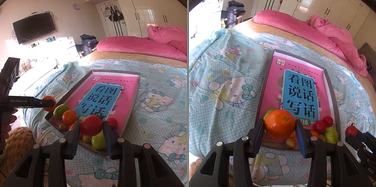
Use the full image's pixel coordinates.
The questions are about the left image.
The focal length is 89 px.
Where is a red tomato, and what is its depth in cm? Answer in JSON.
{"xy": [91, 125], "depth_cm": 10.9}
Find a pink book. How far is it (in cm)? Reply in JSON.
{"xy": [107, 98], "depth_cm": 27.8}
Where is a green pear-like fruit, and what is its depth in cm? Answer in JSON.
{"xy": [98, 142], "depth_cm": 14.9}
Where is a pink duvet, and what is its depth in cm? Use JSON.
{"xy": [157, 44], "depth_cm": 46.2}
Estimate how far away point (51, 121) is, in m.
0.27
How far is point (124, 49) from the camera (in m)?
0.62
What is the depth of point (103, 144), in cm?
14.5
